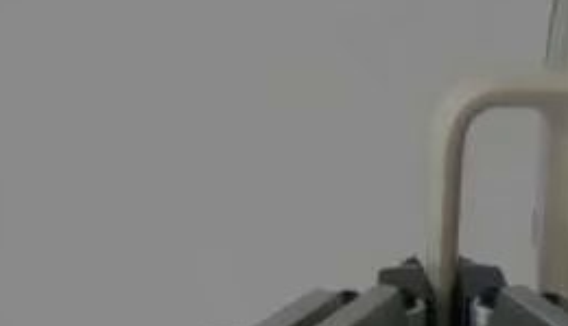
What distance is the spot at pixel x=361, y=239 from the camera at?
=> 515 mm
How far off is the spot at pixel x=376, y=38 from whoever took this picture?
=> 476 mm
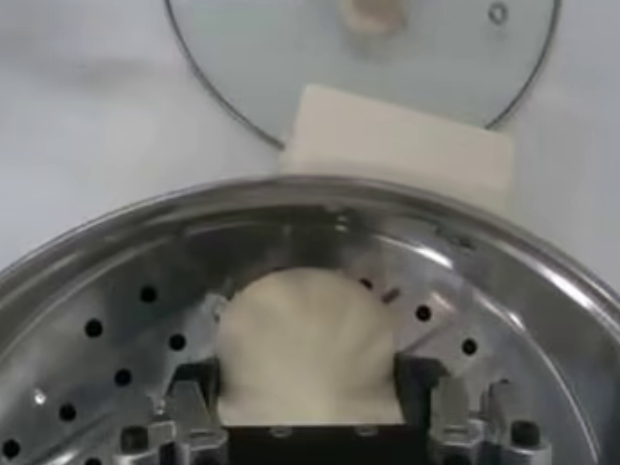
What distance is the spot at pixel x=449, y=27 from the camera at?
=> 418 mm
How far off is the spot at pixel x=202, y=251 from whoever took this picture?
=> 245 mm
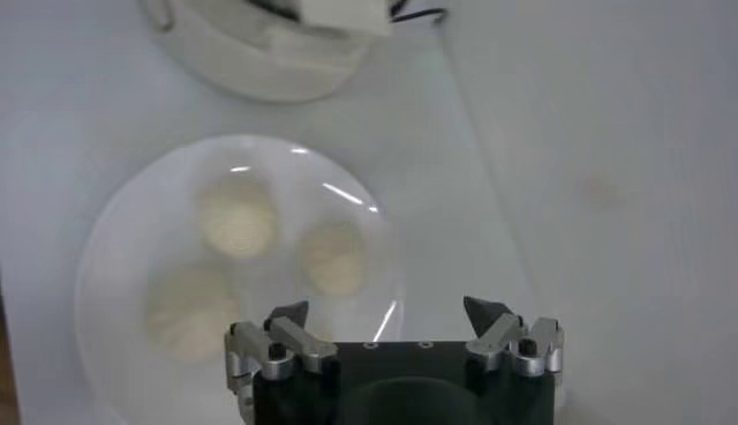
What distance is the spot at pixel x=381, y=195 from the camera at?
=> 530 mm
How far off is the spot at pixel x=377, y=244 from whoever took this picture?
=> 492 mm
